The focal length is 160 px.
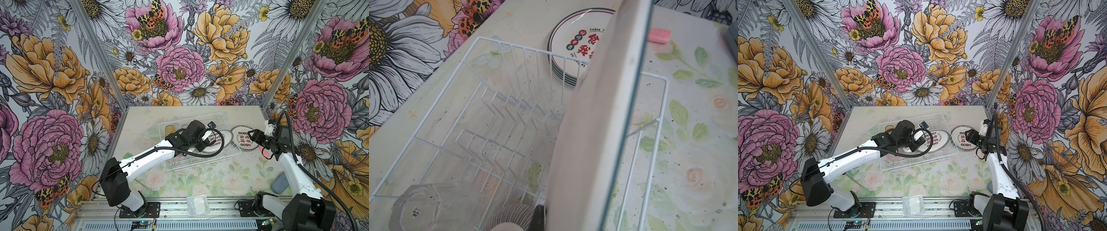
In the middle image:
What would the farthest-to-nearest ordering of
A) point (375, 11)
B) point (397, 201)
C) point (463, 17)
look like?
point (463, 17)
point (375, 11)
point (397, 201)

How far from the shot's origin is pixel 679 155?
294mm

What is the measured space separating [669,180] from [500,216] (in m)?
0.278

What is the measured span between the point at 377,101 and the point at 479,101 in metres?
0.255

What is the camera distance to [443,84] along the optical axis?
42.9 centimetres

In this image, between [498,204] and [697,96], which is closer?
[498,204]

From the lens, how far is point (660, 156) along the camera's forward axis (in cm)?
29.7

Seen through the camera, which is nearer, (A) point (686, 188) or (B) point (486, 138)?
(A) point (686, 188)

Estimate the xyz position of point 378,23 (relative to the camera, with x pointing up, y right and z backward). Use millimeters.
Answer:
(181, -369, -342)

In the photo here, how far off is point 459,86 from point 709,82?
1.849 ft

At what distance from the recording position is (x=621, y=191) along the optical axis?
281 millimetres

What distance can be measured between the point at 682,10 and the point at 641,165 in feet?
1.481

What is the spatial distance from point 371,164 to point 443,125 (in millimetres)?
180

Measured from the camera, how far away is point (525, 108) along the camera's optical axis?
370mm

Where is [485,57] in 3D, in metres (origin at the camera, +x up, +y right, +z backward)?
(0.146, -0.187, -0.448)

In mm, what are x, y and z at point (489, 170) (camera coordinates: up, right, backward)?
(-103, -129, -323)

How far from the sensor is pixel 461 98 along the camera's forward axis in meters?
0.404

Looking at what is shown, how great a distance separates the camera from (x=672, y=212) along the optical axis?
26.1cm

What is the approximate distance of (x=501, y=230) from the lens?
210 mm

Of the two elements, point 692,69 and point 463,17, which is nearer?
point 692,69

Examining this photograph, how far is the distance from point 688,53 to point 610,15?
0.190m

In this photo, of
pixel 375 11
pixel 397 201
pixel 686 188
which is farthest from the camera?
pixel 375 11

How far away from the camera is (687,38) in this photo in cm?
39.0
